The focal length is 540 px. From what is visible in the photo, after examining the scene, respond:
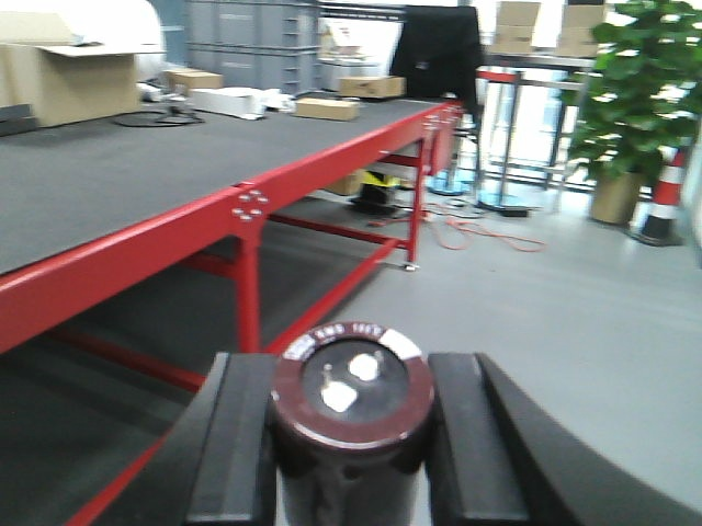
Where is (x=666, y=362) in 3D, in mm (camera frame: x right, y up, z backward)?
(1080, -412, -1885)

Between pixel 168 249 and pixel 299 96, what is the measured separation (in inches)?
60.97

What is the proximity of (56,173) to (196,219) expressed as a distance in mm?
471

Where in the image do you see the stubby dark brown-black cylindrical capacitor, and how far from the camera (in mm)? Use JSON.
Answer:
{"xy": [353, 384], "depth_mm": 101}

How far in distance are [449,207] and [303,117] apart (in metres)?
1.520

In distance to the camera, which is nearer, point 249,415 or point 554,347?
point 249,415

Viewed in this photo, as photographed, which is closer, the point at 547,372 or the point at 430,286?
the point at 547,372

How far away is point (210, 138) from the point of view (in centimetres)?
176.6

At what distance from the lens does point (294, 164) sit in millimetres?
1495

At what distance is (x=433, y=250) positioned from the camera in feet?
9.229

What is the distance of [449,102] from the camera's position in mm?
2649

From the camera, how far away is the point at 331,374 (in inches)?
4.01

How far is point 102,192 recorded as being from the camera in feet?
4.095

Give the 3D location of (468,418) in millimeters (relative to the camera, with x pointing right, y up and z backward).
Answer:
(20, -30, -94)

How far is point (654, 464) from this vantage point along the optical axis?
1.445m

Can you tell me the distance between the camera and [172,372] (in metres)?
1.664

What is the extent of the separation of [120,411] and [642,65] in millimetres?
2770
